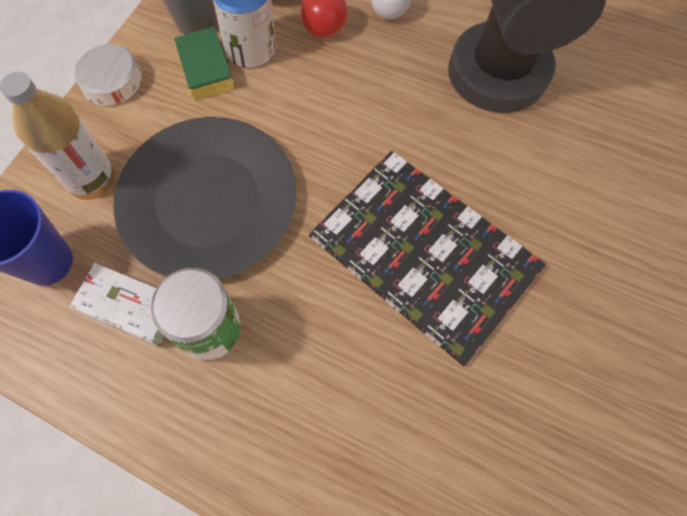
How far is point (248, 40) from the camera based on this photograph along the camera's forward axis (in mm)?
679

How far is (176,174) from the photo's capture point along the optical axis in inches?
26.24

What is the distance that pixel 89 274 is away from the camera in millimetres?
588

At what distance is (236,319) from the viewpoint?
0.569m

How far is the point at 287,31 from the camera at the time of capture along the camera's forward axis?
29.90 inches

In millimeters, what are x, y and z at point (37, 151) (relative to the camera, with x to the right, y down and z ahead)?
(-330, -114, 543)

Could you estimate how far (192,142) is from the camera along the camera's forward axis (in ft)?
2.220

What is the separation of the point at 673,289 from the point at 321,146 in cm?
44.5

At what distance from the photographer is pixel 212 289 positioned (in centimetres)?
50.8

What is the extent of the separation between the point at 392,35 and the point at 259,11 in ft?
0.698

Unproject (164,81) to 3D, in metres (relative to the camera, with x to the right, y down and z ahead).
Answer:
(-0.253, -0.249, 0.720)

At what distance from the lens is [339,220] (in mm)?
650

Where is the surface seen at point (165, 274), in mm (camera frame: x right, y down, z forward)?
(-207, 20, 605)

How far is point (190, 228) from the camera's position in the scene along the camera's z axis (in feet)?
2.106

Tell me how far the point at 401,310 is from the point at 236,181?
0.260m

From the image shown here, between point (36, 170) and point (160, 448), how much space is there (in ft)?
1.291
